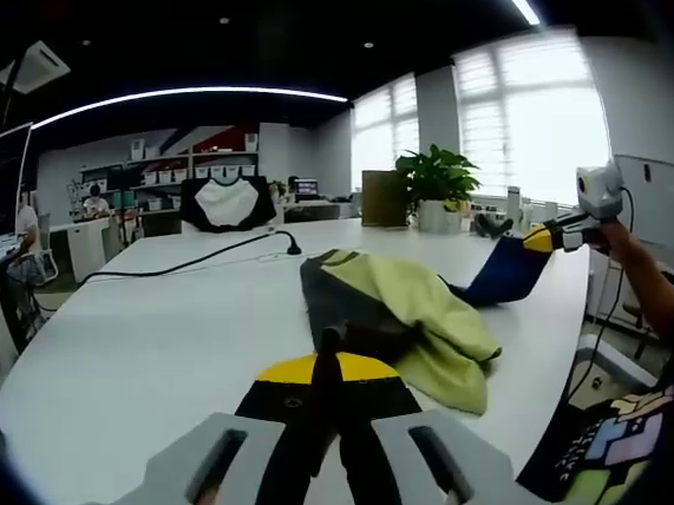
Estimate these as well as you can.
> For this image, determine the depth of the surface at x=511, y=156. Answer in inches.
74.0 in.
> Which sits in front relative to the camera, the surface at x=169, y=149 or the surface at x=506, y=402?
The surface at x=506, y=402.
> distance from the surface at x=506, y=402 to the surface at x=169, y=149 (inches)?
224.4 in.
> What's the depth to the surface at x=434, y=166 (inches)?
36.2 in.
> Tell me if the surface at x=191, y=271 is farther away than the surface at x=223, y=85. (Y/N)
N.
